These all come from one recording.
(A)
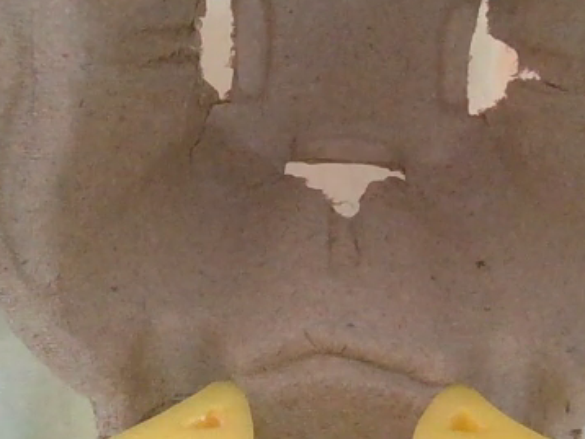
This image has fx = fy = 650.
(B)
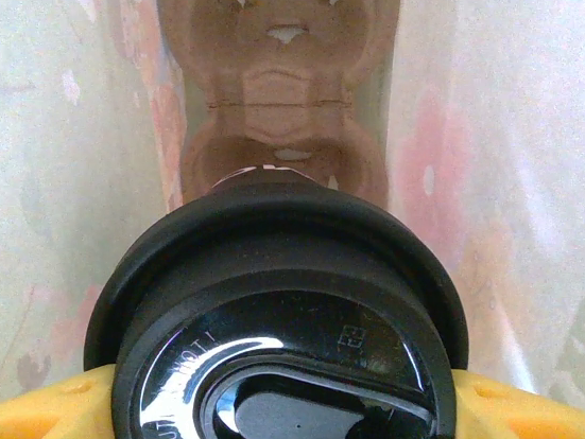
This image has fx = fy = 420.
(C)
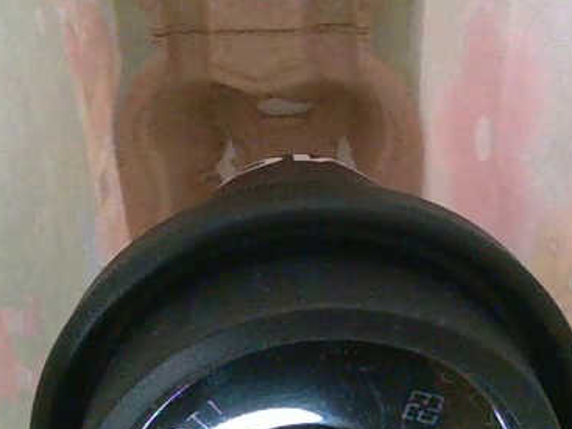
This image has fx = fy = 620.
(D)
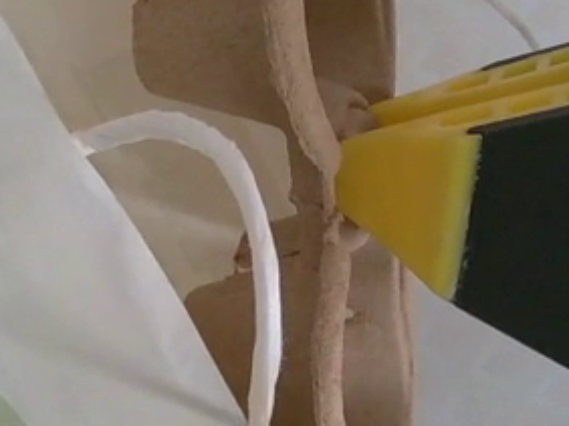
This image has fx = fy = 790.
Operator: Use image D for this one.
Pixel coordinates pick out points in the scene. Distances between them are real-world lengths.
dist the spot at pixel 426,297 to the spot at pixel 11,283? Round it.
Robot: 49 centimetres.
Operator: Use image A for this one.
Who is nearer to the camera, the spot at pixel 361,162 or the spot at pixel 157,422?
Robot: The spot at pixel 157,422.
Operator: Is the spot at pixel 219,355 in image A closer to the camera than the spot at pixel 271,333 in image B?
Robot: No.
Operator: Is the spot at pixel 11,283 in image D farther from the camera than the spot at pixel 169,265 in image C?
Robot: Yes.
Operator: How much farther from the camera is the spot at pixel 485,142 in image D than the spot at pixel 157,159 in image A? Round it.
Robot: 4 centimetres.
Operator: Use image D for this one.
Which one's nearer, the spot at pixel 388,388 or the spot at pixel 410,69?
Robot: The spot at pixel 388,388.
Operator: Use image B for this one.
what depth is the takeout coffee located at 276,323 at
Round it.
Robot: 7 centimetres.
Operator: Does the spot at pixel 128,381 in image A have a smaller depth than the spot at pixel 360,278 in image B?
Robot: No.
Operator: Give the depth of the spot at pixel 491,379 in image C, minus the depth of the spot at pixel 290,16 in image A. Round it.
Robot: -4 centimetres.
